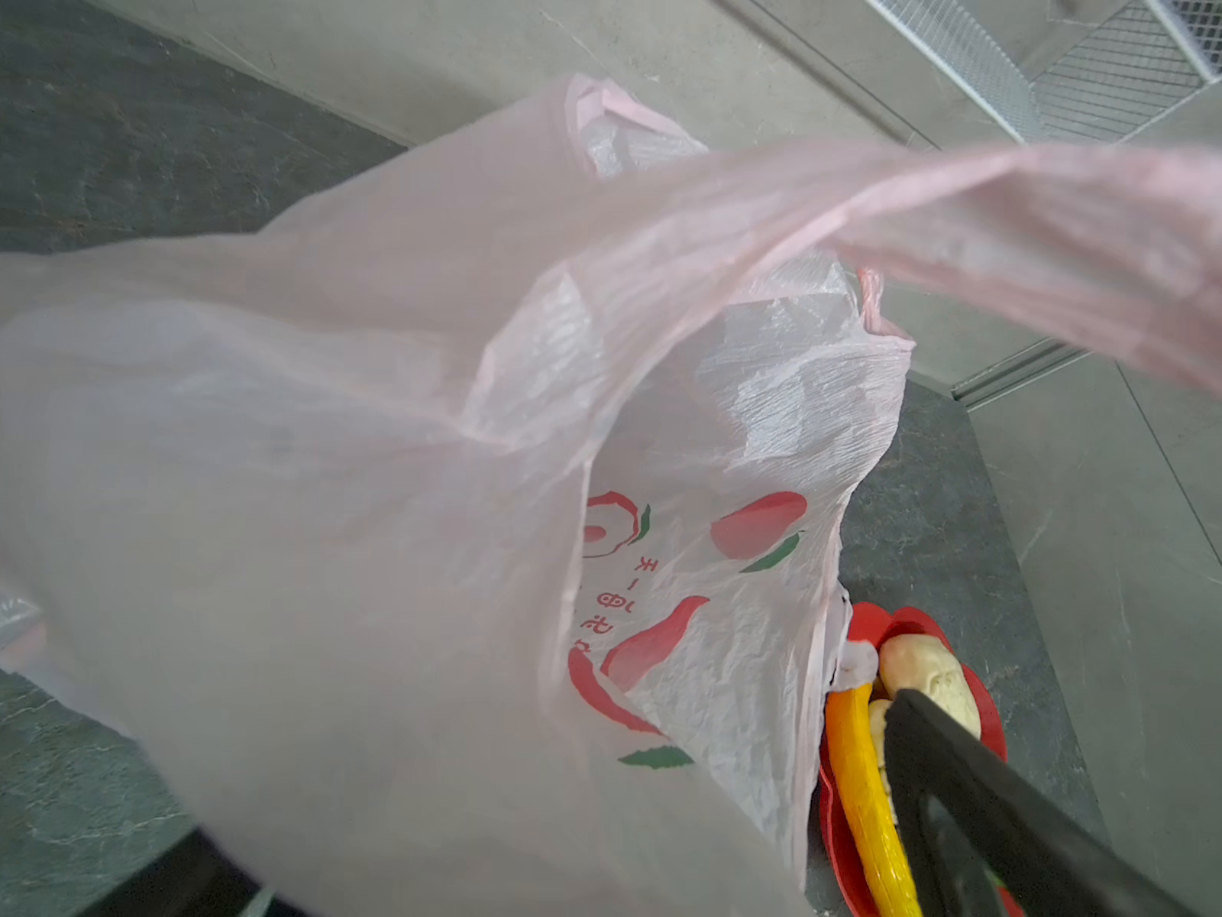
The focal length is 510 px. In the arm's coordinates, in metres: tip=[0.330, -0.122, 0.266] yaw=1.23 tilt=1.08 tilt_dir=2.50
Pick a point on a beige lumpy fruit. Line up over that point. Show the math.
Beige lumpy fruit: pixel (919, 666)
Spot straight below the gripper: (408, 754)
Offset right in the picture ≈ 0.389 m
Offset up in the picture ≈ 0.057 m
Picture right, in the arm's axes = (cos(yaw), sin(yaw)) = (cos(1.23), sin(1.23)) = (0.334, 0.942)
Picture up, in the arm's axes = (-sin(yaw), cos(yaw)) = (-0.942, 0.334)
Move = offset right * picture right + offset up * picture up = 0.389 * (0.334, 0.942) + 0.057 * (-0.942, 0.334) = (0.076, 0.385) m
New position = tip + move = (0.330, -0.122) + (0.076, 0.385) = (0.406, 0.263) m
Distance to move = sqrt(0.076^2 + 0.385^2) = 0.392 m
Already lined up (within 0.02 m)? 0.392 >= 0.02, so no
